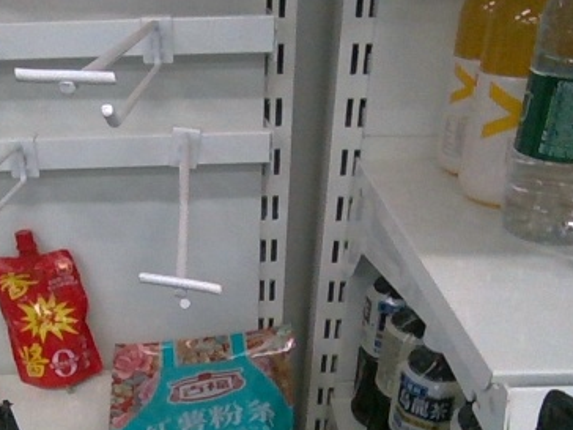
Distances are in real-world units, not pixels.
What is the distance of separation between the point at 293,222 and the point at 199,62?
0.647 ft

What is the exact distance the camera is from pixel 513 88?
0.49 metres

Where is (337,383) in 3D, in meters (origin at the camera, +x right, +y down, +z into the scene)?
(0.061, 0.202, 0.750)

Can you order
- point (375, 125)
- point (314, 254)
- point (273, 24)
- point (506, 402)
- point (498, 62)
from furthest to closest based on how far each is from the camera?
1. point (314, 254)
2. point (375, 125)
3. point (273, 24)
4. point (498, 62)
5. point (506, 402)

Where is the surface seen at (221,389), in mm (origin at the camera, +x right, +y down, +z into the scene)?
(-63, 170, 599)

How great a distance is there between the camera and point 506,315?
0.38 m

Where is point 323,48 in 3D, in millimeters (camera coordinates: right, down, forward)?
(32, -154, 618)

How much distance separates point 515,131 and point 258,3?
239mm

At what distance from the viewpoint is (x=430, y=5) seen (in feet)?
1.94

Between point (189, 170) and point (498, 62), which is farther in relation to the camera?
point (189, 170)

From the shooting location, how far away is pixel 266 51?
56.0 cm

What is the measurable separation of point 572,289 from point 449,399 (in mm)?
151

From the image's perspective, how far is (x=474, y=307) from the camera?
384 mm

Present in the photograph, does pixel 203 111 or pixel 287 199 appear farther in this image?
pixel 287 199

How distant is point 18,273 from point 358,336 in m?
0.38

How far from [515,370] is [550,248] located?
164 millimetres

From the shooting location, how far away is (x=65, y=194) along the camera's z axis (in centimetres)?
60.4

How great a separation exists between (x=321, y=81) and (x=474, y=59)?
0.15 metres

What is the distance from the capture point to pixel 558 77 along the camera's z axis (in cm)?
42.8

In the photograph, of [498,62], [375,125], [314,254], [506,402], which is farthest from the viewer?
[314,254]

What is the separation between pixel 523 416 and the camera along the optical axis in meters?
0.32

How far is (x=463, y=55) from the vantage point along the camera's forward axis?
55.1cm

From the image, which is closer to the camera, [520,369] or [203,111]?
[520,369]
